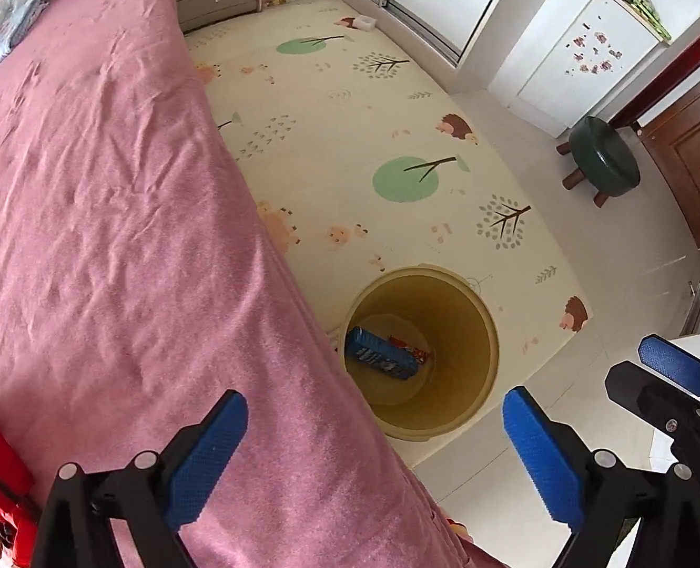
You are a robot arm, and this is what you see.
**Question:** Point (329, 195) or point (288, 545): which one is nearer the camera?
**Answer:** In the depth comparison of point (329, 195) and point (288, 545), the closer one is point (288, 545).

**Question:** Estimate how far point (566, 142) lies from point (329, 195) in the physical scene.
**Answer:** Straight-line distance, point (329, 195) to point (566, 142): 107.1 centimeters.

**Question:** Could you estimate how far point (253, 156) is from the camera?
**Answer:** From the viewpoint of this photo, point (253, 156) is 86.0 centimeters away.

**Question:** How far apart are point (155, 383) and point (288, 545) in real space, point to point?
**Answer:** The direct distance between point (155, 383) and point (288, 545) works out to 16.2 centimeters.

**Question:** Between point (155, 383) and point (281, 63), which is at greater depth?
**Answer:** When point (155, 383) and point (281, 63) are compared by camera distance, the farther is point (281, 63).

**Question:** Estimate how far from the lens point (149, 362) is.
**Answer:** Point (149, 362) has a depth from the camera of 21.6 centimeters.

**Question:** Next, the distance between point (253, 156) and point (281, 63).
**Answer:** The vector from point (253, 156) to point (281, 63) has a length of 48.3 centimeters.

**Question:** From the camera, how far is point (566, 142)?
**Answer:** The distance between the lens and point (566, 142) is 107.2 centimeters.

